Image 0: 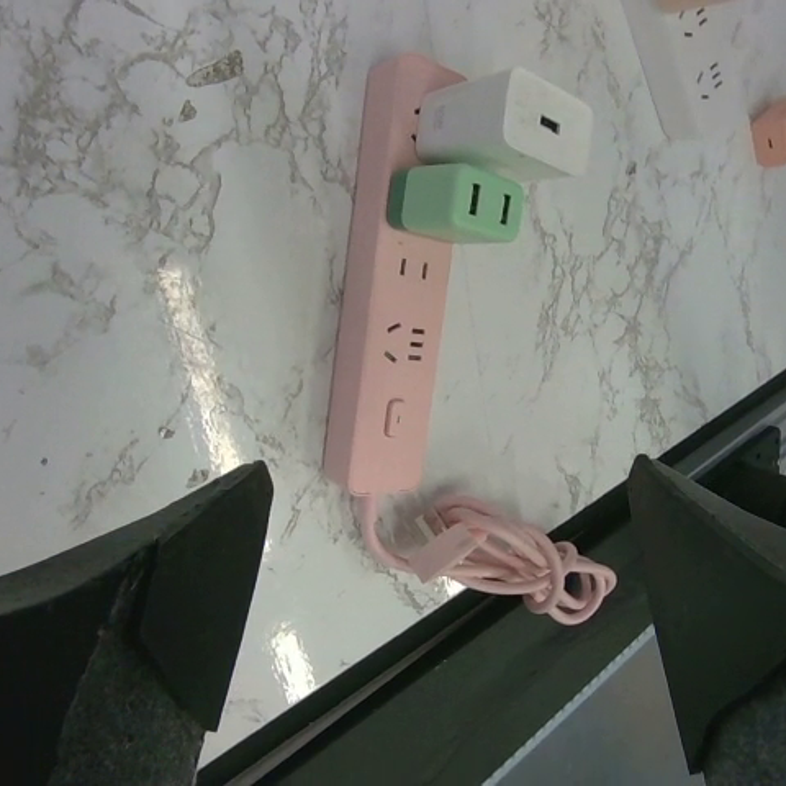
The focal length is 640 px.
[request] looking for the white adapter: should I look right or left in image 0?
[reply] Right
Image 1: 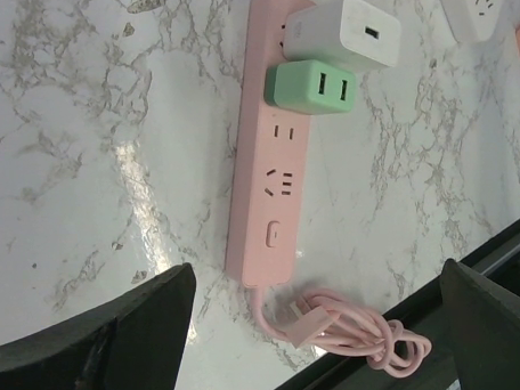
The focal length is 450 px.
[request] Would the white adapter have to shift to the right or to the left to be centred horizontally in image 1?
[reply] Left
